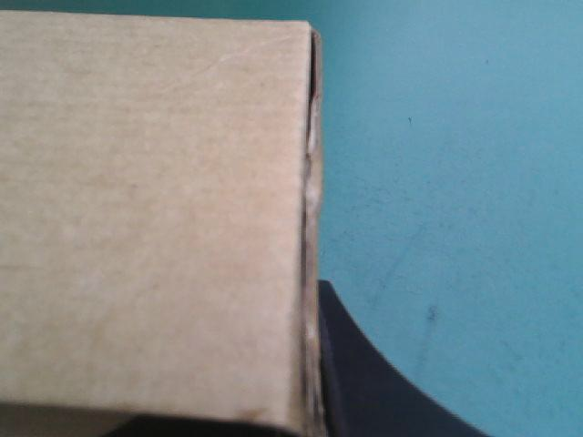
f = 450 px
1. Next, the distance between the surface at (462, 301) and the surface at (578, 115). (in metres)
Roughly 0.157 m.
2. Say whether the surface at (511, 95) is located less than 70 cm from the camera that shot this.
yes
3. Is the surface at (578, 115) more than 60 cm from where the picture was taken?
no
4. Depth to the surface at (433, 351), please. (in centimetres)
Approximately 23.2 cm.
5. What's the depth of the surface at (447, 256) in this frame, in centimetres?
25.6 cm, roughly.
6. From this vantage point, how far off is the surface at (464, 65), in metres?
0.324 m, roughly.
